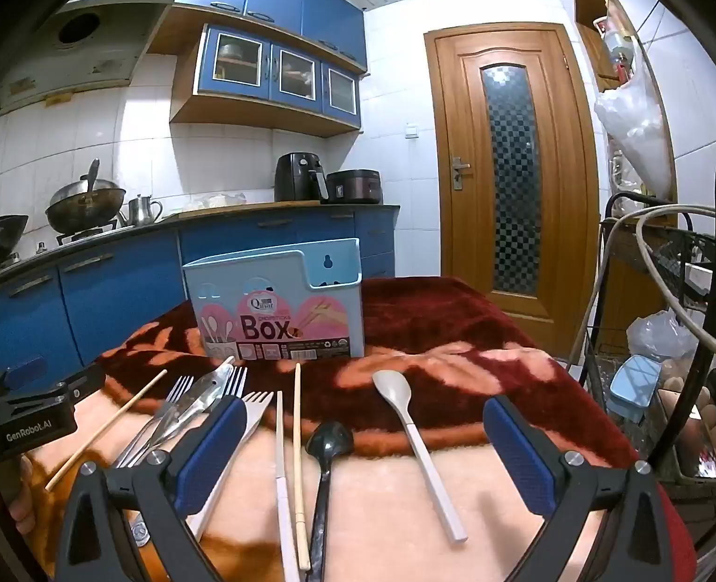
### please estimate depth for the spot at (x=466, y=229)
144.6 centimetres

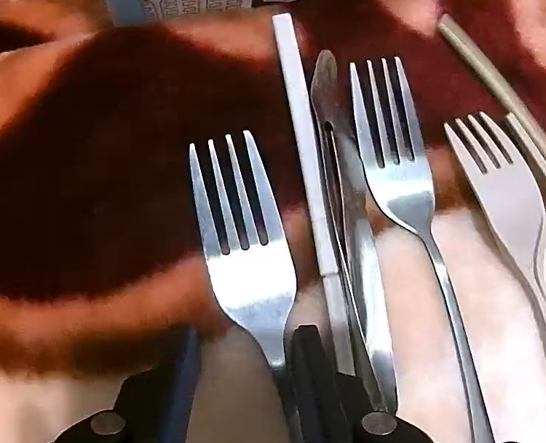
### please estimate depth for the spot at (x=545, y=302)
13.2 centimetres

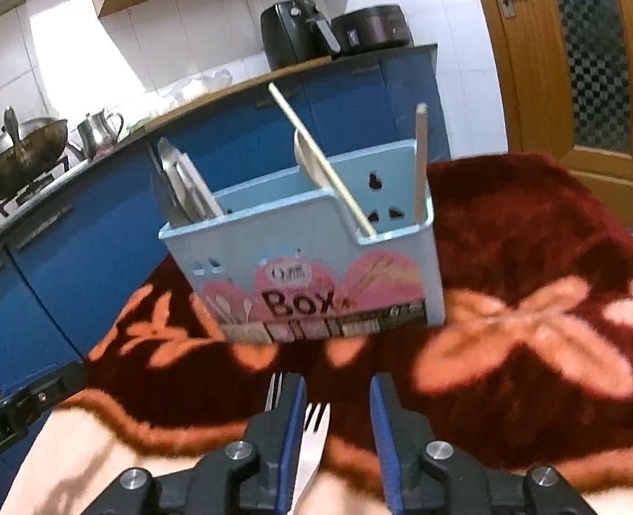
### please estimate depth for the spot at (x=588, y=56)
84.4 centimetres

